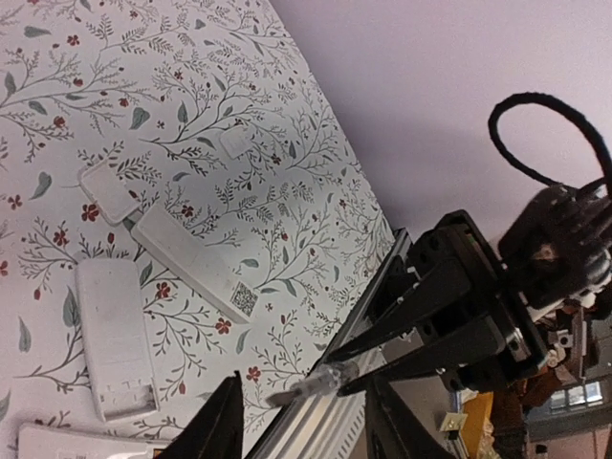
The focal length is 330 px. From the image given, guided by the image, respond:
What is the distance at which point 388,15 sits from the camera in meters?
0.570

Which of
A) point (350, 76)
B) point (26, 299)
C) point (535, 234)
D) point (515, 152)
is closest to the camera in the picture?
point (535, 234)

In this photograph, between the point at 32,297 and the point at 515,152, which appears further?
the point at 515,152

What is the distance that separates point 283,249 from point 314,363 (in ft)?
0.505

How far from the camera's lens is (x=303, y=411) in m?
0.351

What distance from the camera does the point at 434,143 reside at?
2.088 ft

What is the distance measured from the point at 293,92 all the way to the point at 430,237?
0.475 m

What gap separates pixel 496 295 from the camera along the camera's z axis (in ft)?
0.469

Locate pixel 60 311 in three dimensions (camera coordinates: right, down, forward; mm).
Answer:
(-187, 66, 198)

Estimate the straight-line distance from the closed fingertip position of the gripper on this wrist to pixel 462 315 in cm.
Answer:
9.9

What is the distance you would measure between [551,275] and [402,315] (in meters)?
0.070

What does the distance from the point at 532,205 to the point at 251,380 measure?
308 mm

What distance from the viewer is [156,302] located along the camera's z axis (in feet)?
0.872

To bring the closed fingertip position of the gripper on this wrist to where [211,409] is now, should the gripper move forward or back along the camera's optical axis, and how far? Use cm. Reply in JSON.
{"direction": "back", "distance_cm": 2.2}

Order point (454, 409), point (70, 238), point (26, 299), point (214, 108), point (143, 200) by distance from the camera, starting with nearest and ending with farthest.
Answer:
point (26, 299) < point (70, 238) < point (143, 200) < point (214, 108) < point (454, 409)

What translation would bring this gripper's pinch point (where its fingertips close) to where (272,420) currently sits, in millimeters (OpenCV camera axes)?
(-35, 162, 221)

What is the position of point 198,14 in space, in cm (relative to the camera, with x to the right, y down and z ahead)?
(-16.5, -33.2, 42.3)

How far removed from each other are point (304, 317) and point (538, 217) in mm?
345

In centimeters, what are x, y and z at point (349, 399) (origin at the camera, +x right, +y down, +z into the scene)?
(6.6, 24.8, 41.9)

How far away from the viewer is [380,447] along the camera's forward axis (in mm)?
75

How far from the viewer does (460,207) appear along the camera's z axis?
66.2cm

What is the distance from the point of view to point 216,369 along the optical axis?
289 millimetres

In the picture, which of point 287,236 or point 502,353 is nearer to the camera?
point 502,353

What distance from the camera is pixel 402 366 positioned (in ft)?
0.432

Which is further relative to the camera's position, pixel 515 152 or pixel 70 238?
pixel 515 152

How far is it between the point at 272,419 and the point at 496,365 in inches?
10.08

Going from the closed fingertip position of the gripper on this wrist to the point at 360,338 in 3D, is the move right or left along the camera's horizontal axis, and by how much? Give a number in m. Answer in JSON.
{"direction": "right", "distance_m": 0.026}
